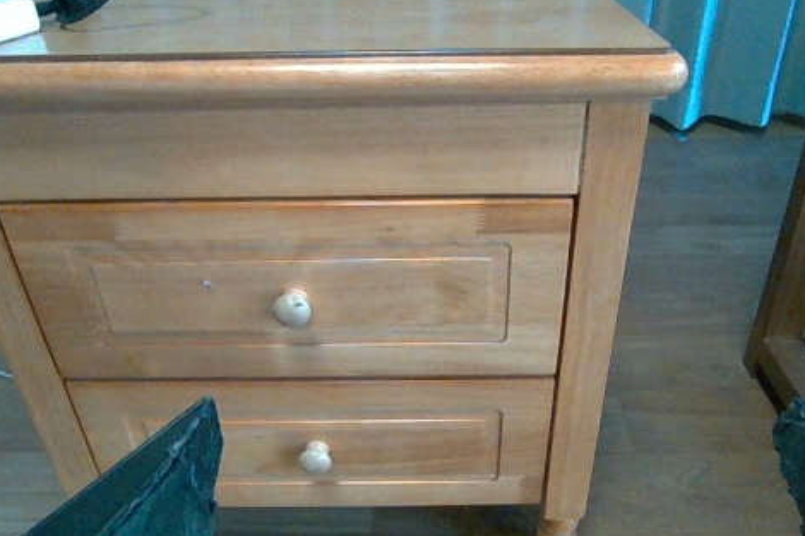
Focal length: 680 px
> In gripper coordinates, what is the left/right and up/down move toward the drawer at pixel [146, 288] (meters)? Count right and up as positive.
[-0.206, -0.181]
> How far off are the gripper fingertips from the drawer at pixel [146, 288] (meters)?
0.421
